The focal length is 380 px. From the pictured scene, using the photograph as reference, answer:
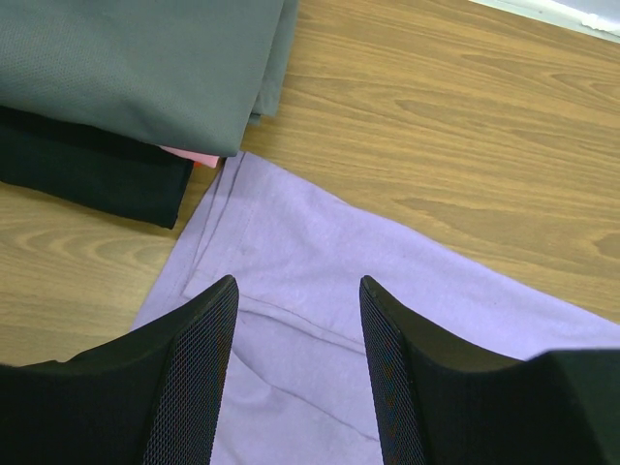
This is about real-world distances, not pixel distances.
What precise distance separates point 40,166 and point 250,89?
137 millimetres

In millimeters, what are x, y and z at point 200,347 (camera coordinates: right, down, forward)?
(-29, 29, 98)

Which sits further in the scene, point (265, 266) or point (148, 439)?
point (265, 266)

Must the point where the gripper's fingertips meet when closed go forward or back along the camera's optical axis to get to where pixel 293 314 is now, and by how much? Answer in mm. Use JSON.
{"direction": "forward", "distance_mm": 126}

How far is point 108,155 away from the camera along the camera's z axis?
0.234 meters

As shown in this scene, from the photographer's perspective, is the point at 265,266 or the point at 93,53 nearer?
the point at 93,53

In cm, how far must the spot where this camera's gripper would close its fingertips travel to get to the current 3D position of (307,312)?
13.3

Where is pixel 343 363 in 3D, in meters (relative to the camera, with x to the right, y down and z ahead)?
(0.022, 0.091, 0.273)

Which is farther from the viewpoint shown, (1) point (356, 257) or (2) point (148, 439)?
(1) point (356, 257)

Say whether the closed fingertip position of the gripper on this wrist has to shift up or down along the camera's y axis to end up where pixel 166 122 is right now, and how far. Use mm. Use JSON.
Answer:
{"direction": "up", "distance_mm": 80}

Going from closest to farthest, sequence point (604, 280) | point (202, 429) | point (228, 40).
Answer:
point (202, 429) < point (228, 40) < point (604, 280)

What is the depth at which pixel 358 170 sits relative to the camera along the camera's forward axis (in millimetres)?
315

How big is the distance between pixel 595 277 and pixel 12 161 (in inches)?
17.69

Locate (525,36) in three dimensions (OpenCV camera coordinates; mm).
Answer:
(219, -206, 385)

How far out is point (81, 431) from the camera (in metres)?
0.055

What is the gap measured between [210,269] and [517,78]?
34.2 centimetres

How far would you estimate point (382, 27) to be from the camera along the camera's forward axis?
1.168ft

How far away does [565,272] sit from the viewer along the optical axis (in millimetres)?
325

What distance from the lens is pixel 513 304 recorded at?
30.7 centimetres

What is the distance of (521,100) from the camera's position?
0.364 metres

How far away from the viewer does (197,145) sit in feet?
0.698

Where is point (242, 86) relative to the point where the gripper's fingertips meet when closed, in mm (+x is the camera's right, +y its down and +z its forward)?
(-34, -106, 70)

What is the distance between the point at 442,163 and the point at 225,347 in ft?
0.883

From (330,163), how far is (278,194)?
0.175ft

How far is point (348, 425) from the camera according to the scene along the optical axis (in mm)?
263

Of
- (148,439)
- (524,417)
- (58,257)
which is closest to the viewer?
(524,417)

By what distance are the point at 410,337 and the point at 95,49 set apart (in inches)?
8.01
